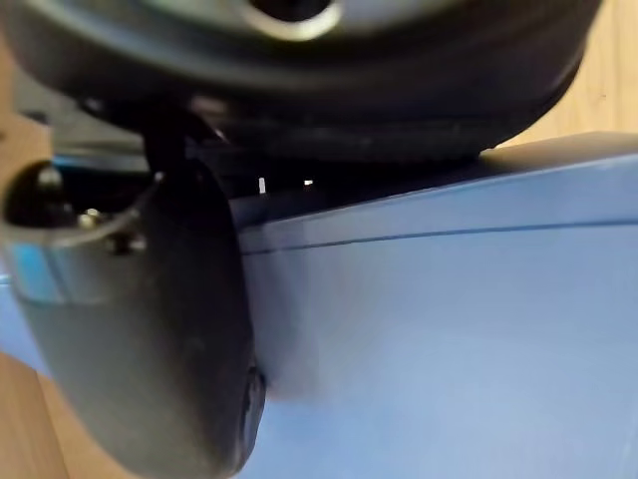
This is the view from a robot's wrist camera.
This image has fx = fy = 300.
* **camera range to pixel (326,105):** 1.8in
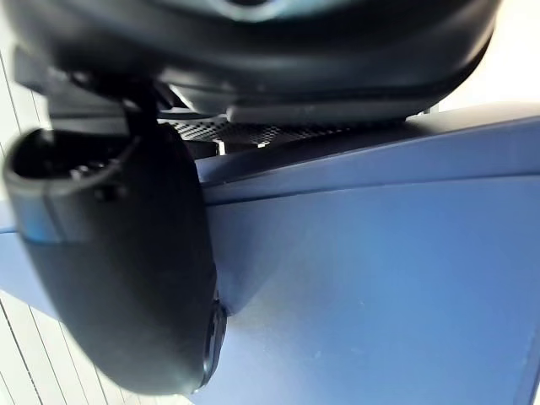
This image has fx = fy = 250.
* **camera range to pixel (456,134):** 2.0in
